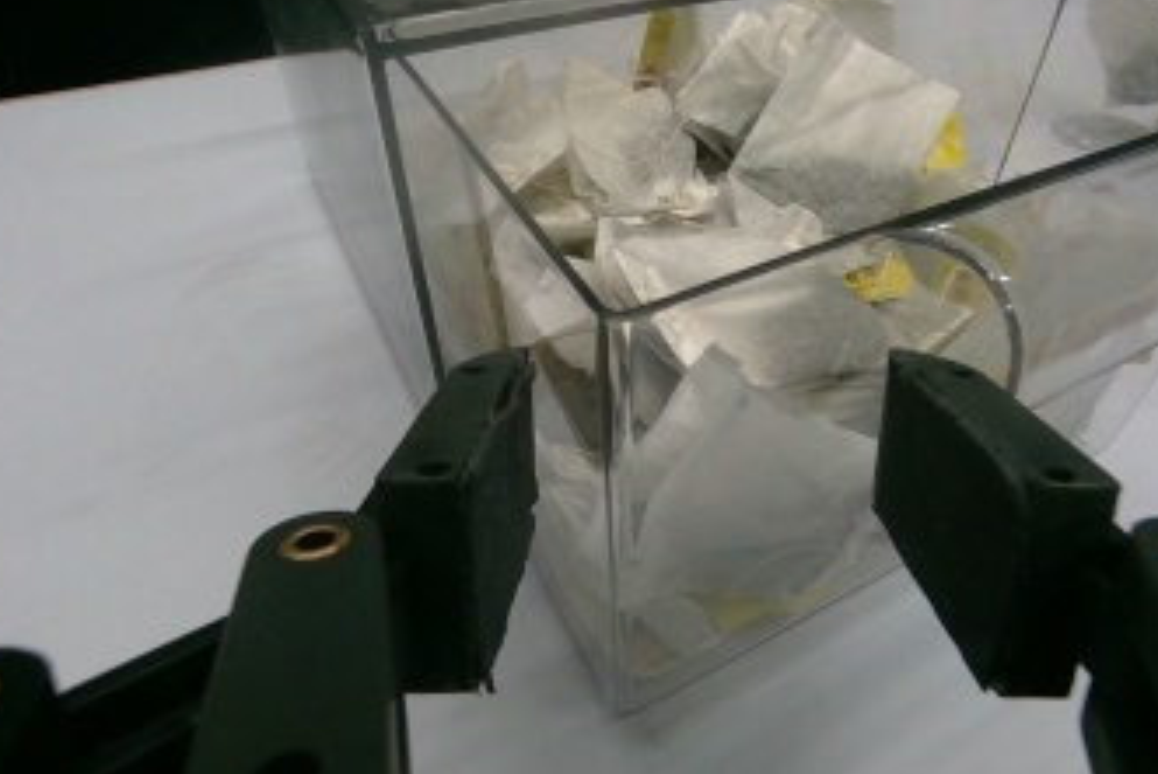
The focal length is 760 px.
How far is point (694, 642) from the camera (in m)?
0.13
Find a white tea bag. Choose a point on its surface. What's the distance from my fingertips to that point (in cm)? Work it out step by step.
Where the fingertips would meet: pixel (698, 415), depth ≈ 11.4 cm
White tea bag: pixel (841, 141), depth ≈ 17.7 cm
Ahead = object depth − fingertip depth = 17.7 − 11.4 = 6.3 cm
Right of the fingertips ≈ 3.9 cm
Down from the fingertips ≈ -5.9 cm
Distance = √(ahead² + right² + down²) = √(6.3² + 3.9² + (-5.9)²) = 9.5 cm
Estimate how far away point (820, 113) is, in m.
0.18
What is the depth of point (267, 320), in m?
0.23
